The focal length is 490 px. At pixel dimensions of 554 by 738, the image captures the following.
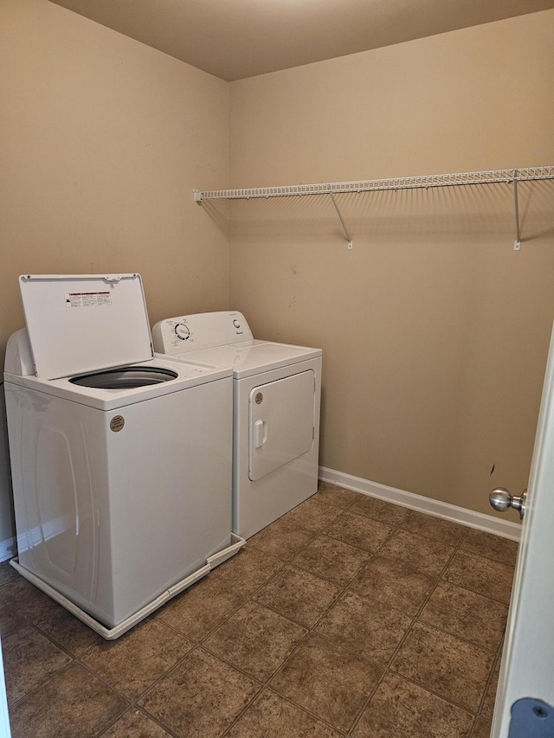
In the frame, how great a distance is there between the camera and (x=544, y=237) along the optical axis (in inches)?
83.2

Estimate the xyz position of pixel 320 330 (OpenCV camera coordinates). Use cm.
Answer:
(25, -22, 282)

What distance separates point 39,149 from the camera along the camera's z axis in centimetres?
205

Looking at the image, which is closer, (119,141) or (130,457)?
(130,457)

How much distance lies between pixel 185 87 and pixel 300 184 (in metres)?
0.80

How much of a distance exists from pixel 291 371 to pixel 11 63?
5.66 feet

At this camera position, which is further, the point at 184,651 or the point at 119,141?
the point at 119,141

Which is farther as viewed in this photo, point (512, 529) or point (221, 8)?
point (512, 529)

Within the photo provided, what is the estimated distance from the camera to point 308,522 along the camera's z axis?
98.7 inches

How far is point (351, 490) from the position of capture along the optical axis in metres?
2.85

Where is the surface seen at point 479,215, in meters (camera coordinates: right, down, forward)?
(0.93, -0.70, 2.25)

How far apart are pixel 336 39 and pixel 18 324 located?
195 cm

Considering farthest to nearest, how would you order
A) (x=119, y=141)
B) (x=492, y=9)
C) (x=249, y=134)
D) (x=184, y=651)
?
(x=249, y=134), (x=119, y=141), (x=492, y=9), (x=184, y=651)

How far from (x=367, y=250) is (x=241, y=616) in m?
1.82

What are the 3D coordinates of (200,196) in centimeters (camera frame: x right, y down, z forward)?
(-44, -99, 281)

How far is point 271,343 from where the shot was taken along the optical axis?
2.88m

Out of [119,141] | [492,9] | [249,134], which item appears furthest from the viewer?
[249,134]

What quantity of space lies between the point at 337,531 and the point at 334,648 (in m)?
0.76

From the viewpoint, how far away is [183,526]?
1938mm

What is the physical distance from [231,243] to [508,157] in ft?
5.28

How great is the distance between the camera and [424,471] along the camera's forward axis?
2.59 m

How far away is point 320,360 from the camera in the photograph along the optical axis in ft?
8.78

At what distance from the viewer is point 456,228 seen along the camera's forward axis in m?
2.31
